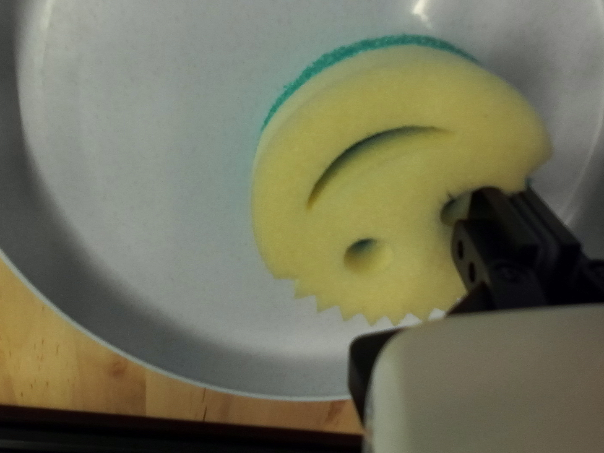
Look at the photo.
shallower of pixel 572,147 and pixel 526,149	pixel 526,149
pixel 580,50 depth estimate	15 cm
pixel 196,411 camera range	27 cm
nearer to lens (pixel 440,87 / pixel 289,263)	pixel 440,87
